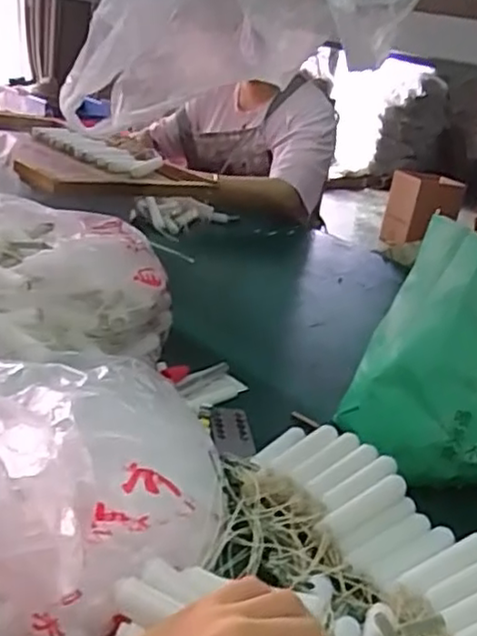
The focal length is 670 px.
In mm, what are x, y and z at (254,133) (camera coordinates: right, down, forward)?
(37, -422, 1501)

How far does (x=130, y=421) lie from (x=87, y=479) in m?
0.090

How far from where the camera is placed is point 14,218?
2.467 ft

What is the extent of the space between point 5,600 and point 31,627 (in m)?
0.023

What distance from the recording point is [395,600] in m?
0.464

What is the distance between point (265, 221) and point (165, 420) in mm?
922

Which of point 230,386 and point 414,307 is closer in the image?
point 414,307

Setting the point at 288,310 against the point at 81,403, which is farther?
the point at 288,310

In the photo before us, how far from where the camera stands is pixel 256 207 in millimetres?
1404

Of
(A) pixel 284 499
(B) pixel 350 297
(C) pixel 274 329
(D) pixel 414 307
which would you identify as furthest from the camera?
(B) pixel 350 297

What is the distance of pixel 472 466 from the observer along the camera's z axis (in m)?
0.606

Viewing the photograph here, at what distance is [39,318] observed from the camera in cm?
66.3

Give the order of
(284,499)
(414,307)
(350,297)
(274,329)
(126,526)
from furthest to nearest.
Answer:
(350,297), (274,329), (414,307), (284,499), (126,526)

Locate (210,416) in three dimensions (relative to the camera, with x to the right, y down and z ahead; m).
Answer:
(-0.027, 0.097, 0.687)

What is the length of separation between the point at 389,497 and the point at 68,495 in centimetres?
27.4

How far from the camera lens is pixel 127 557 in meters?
0.467

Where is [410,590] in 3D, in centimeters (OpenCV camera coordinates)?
(11.6, 18.2, 46.2)

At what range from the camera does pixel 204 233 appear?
138.5 cm

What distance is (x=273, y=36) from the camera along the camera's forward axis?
1.585 ft

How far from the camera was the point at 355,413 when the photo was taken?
2.220 ft

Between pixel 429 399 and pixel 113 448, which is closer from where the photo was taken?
pixel 113 448

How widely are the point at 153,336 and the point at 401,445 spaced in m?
0.300
